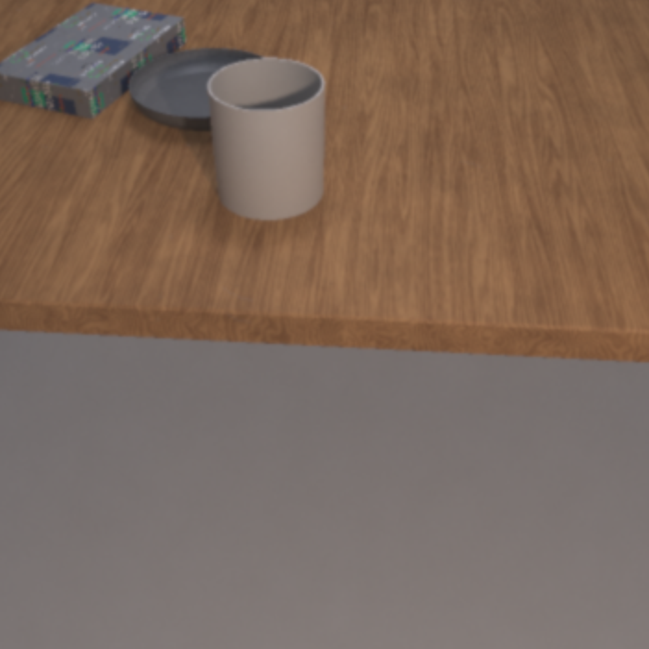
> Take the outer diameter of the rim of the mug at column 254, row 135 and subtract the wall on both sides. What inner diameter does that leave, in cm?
8.5
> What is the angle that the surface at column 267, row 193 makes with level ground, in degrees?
89
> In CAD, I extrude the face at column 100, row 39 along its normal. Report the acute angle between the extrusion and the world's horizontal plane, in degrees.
90
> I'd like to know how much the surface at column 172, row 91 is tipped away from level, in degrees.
0
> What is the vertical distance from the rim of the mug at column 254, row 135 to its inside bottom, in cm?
9.3
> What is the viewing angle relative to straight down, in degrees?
49
